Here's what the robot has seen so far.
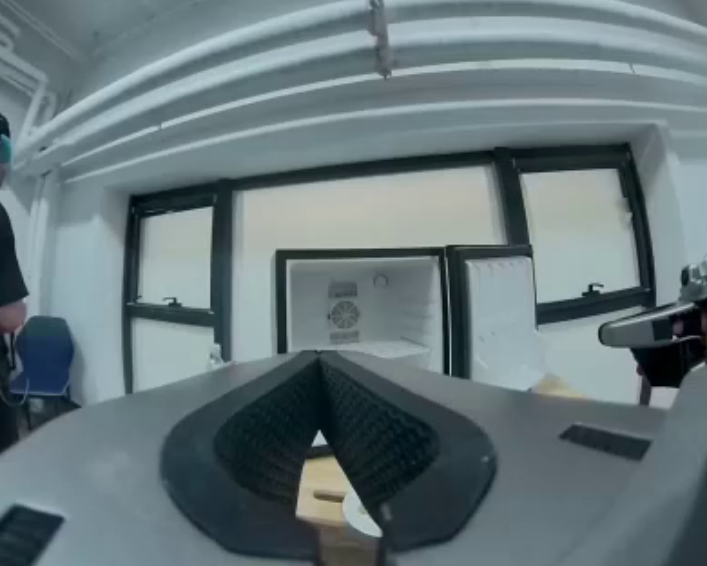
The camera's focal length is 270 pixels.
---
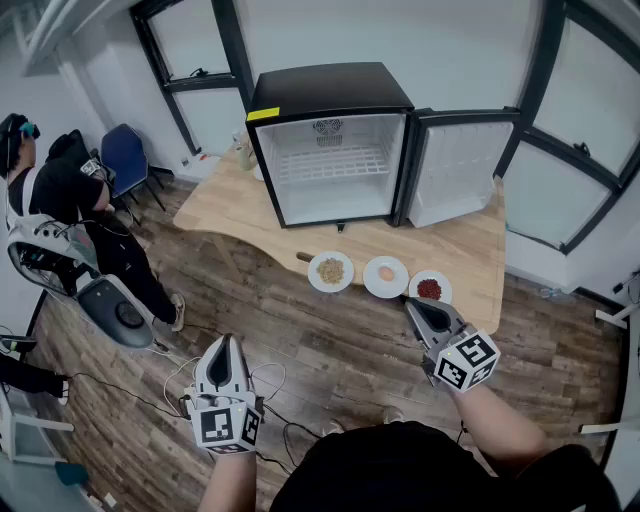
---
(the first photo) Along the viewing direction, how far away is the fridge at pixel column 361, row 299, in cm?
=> 84.0 cm
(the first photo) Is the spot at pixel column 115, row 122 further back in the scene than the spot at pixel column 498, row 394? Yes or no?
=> yes
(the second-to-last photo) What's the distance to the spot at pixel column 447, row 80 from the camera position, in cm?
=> 101.3 cm
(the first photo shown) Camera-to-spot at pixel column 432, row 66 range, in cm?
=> 94.4 cm
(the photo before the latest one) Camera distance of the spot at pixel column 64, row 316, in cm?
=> 149.1 cm
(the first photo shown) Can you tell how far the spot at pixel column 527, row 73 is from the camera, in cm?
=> 93.6 cm
